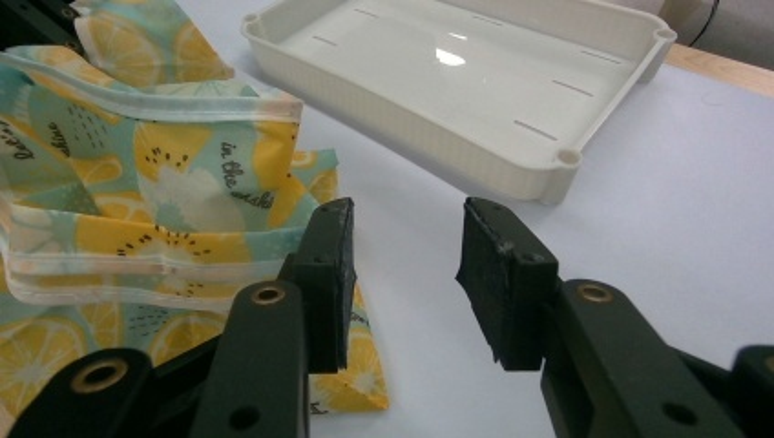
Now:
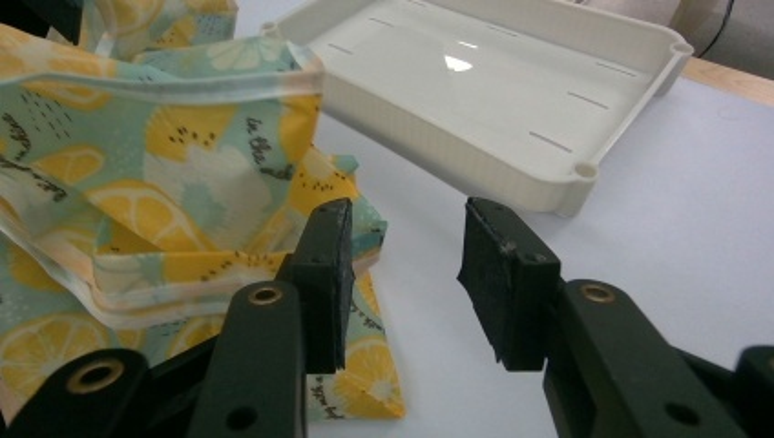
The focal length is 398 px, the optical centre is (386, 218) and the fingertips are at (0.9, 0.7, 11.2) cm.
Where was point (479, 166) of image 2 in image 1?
[463, 156]
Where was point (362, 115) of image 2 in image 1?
[345, 107]
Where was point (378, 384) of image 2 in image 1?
[361, 376]
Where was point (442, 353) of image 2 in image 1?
[428, 344]
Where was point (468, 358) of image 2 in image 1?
[455, 350]
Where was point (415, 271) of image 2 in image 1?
[399, 262]
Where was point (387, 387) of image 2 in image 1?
[370, 379]
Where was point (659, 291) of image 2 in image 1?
[643, 276]
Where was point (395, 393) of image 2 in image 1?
[378, 385]
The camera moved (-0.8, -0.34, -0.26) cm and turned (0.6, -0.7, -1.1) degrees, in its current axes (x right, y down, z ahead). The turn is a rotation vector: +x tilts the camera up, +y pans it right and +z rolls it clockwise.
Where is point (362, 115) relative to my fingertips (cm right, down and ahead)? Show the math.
Match in image 1: (345, 107)
Lens distortion: small
Without the rotation = (345, 107) rotated by (-0.6, 0.7, 1.1) degrees = (352, 111)
Disparity in x = 352 - 362 = -10 px
Pixels from centre = 352 - 386 = -34 px
Depth = (focal length * move right - pixels from centre * move ahead) / disparity = (398 * (-0.8) - (-34) * (-0.26)) / (-10) = (-318.4 - 8.84) / (-10) = -327.24 / (-10) = 32.7 cm
Right of the camera = (x - centre x) * depth / focal length = (362 - 386) * 32.7 / 398 = -2.0 cm
Down from the camera = (y - centre y) * depth / focal length = (115 - 218) * 32.7 / 398 = -8.5 cm
Offset = (right, down, depth) - fingertips = (-2.0, -8.5, 32.7) - (0.9, 0.7, 11.2) = (-2.9, -9.2, 21.5) cm
If I closed now, would that point be between the fingertips? no
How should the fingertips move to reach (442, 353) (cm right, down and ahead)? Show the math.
Match in image 1: (428, 344)
Lens distortion: small, but the point shifts too little to triangulate reliably
Depth by eye ≈ 21.6 cm
Right of the camera = (x - centre x) * depth / focal length = (442 - 386) * 21.6 / 398 = 3.0 cm
Down from the camera = (y - centre y) * depth / focal length = (353 - 218) * 21.6 / 398 = 7.3 cm
Offset = (right, down, depth) - fingertips = (3.0, 7.3, 21.6) - (0.9, 0.7, 11.2) = (2.1, 6.6, 10.4) cm
If I closed now, would that point be between the fingertips? no
